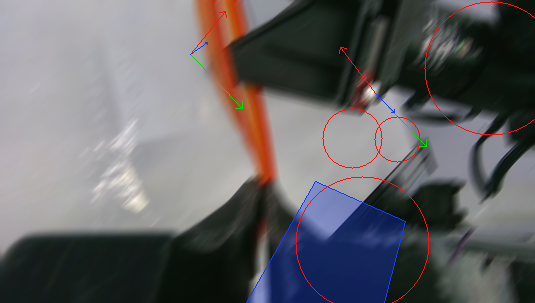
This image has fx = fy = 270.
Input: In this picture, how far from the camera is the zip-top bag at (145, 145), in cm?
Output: 28.3
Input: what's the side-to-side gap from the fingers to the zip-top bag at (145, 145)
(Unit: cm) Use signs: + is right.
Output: -12.7
